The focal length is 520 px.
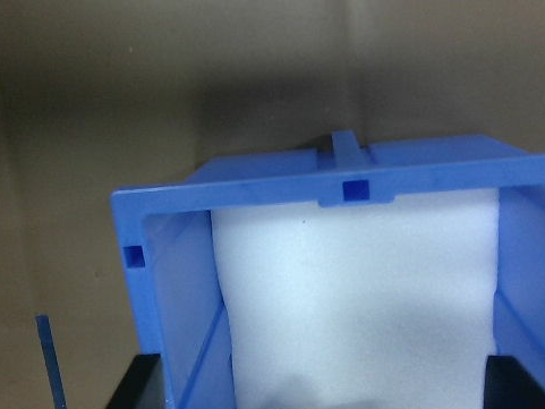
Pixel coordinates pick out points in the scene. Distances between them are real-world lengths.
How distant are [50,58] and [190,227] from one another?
155 millimetres

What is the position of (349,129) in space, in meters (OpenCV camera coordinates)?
(0.049, -0.048, 0.334)

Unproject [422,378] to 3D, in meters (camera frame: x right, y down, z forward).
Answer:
(0.099, 0.116, 0.350)

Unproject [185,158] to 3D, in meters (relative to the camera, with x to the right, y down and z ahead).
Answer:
(-0.058, -0.031, 0.348)

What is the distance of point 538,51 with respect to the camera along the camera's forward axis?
0.312 metres

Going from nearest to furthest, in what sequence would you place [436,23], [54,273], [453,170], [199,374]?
1. [453,170]
2. [199,374]
3. [436,23]
4. [54,273]

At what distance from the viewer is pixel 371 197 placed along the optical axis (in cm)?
20.6

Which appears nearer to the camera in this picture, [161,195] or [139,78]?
[161,195]

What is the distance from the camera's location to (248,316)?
346 millimetres

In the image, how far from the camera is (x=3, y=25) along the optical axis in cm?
33.9

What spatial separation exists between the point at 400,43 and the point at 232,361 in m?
0.233

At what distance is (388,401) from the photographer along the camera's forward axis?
1.163 ft

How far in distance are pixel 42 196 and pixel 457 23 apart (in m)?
0.294

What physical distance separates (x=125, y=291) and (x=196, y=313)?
0.351ft

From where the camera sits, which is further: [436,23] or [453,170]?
[436,23]

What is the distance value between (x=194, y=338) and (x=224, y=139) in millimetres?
130

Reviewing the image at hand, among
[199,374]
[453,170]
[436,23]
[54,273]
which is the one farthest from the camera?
[54,273]

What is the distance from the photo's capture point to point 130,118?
34.5cm

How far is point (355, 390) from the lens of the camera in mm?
354

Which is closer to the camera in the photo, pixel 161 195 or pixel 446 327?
pixel 161 195

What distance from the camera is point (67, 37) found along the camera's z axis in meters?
0.337

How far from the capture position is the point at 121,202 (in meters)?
0.216

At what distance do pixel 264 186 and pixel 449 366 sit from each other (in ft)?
0.700
